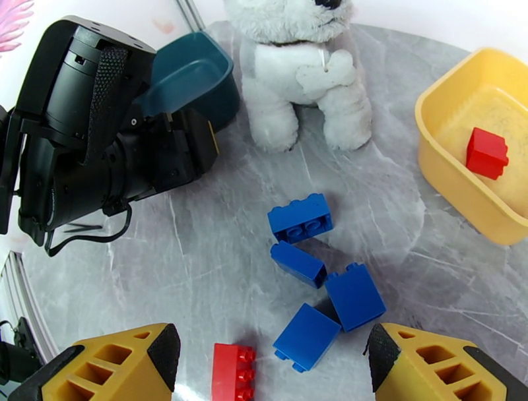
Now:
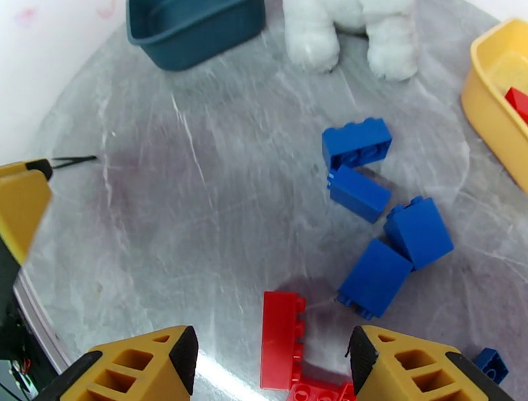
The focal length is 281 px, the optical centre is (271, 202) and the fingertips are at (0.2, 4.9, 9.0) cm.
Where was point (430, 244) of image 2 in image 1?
[360, 307]
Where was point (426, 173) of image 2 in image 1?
[375, 238]
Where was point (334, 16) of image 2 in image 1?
[286, 97]
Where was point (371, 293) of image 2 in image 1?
[302, 351]
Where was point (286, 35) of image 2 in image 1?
[249, 119]
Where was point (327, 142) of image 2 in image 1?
[271, 221]
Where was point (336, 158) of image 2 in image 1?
[280, 234]
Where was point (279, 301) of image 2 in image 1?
[226, 351]
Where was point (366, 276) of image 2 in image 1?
[297, 336]
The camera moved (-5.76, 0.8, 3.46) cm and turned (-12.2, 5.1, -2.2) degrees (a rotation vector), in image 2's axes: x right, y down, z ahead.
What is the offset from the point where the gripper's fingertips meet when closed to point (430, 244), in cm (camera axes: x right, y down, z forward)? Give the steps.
Match in image 1: (360, 307)
Lens distortion: too large to triangulate
Estimated depth ~ 15.0 cm
Right of the camera ~ 9.9 cm
Down from the camera ~ 2.6 cm
Offset = (right, down, depth) - fingertips = (9.9, 2.6, 15.0) - (0.2, 4.9, 9.0) = (9.7, -2.3, 6.0) cm
If I closed now, would that point be between the fingertips? no
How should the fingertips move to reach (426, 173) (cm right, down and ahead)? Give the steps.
Match in image 1: (375, 238)
Lens distortion: too large to triangulate
Estimated depth ~ 19.5 cm
Right of the camera ~ 12.4 cm
Down from the camera ~ -2.3 cm
Offset = (right, down, depth) - fingertips = (12.4, -2.3, 19.5) - (0.2, 4.9, 9.0) = (12.2, -7.2, 10.5) cm
If I closed now, would that point be between the fingertips? no
